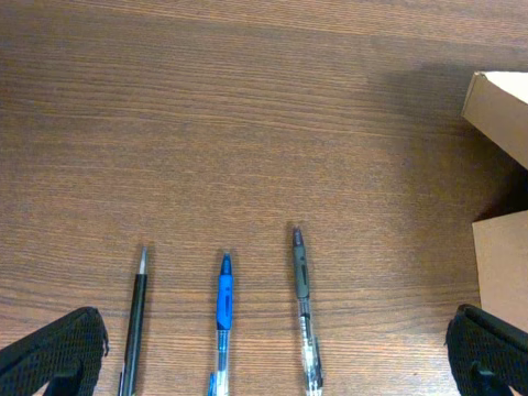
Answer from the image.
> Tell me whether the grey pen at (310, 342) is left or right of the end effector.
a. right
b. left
a.
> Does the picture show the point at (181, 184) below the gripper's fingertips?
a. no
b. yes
a.
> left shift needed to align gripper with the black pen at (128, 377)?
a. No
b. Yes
b.
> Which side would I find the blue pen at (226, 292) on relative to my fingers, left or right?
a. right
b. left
b.
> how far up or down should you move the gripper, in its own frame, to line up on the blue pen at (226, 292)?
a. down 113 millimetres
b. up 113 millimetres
a.
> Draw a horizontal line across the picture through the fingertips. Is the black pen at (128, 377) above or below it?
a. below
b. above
a.
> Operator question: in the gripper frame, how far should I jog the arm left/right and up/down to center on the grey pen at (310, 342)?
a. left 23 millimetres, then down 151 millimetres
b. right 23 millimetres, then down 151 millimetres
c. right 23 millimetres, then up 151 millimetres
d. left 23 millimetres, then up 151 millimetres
b.
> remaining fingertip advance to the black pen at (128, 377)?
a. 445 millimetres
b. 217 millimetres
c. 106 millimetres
c.
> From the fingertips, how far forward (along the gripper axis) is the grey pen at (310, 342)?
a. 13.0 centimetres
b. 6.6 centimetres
a.
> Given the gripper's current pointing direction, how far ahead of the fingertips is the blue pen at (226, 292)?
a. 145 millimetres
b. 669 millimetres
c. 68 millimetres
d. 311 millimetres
a.
